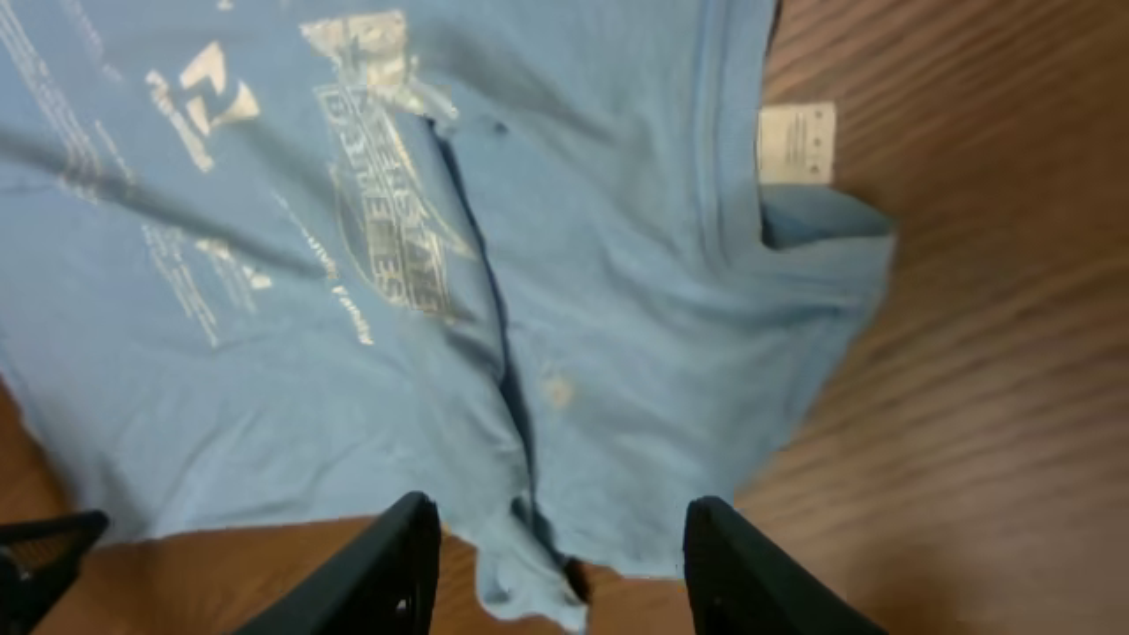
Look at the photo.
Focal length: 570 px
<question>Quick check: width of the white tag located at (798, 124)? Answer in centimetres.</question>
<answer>About 2.4 cm.</answer>
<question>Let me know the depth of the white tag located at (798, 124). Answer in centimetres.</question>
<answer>About 19.3 cm.</answer>
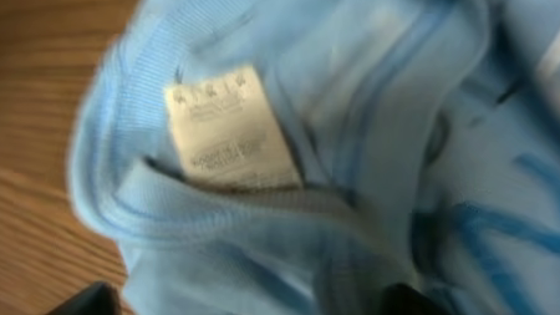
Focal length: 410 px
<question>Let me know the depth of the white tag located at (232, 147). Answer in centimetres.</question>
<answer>About 16.2 cm.</answer>
